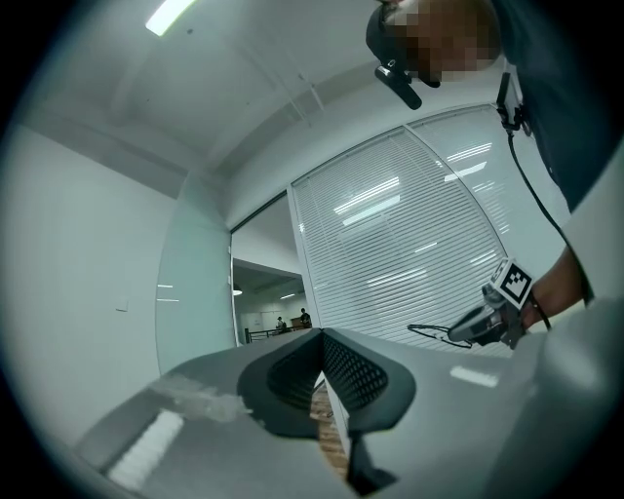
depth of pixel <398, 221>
Maybe 74.6 cm.

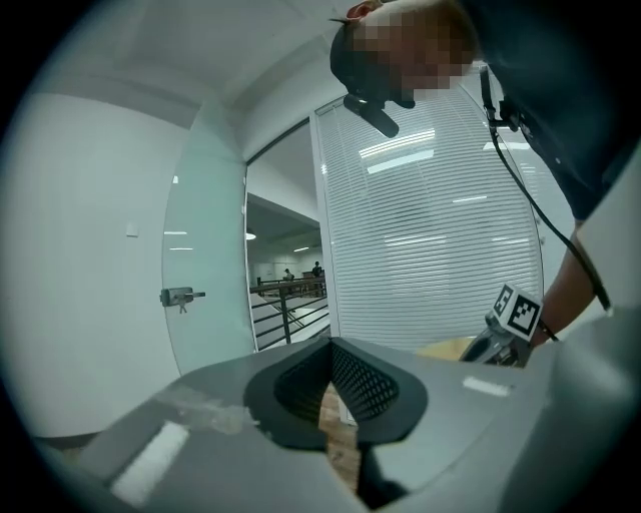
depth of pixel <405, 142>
Maybe 64.6 cm.

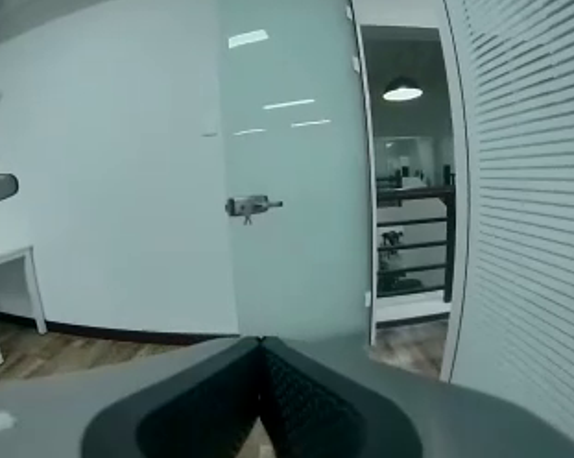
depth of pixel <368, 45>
Maybe 183.2 cm.

